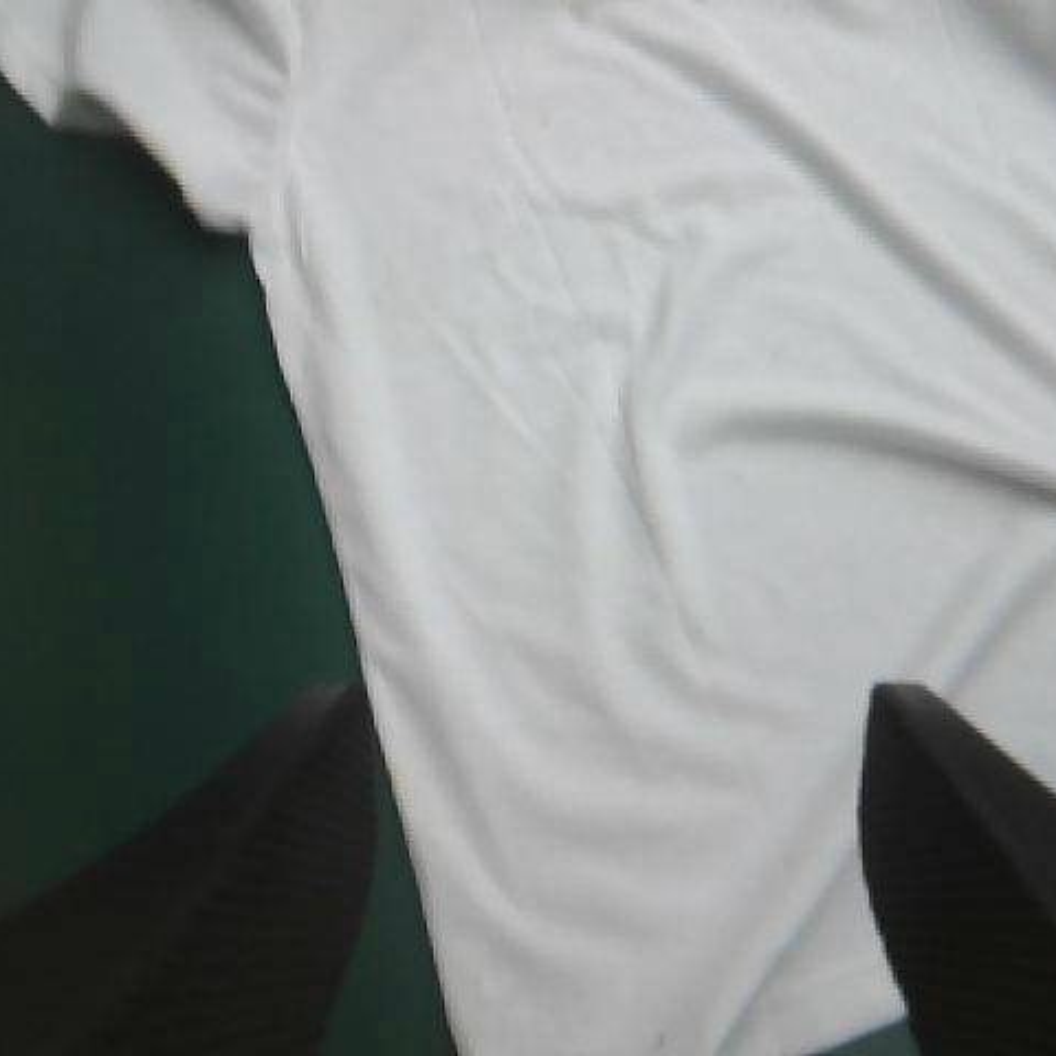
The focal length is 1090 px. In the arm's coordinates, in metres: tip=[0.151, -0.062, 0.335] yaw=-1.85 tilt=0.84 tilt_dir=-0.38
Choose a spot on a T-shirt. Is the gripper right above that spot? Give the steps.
T-shirt: pixel (801, 397)
Spot straight below the gripper: (543, 948)
Offset right in the image ≈ 0.109 m
Offset up in the image ≈ 0.212 m
Image right, in the arm's axes = (cos(yaw), sin(yaw)) = (cos(-1.85), sin(-1.85)) = (-0.276, -0.961)
Image up, in the arm's axes = (-sin(yaw), cos(yaw)) = (0.961, -0.276)
Move = offset right · image right + offset up · image up = 0.109 · (-0.276, -0.961) + 0.212 · (0.961, -0.276) = (0.174, -0.163) m
Goal = tip + move = (0.151, -0.062) + (0.174, -0.163) = (0.325, -0.225) m
Distance to move = √(0.174² + (-0.163)²) = 0.238 m
Lined up (within 0.02 m)? 0.238 ≥ 0.02, so no
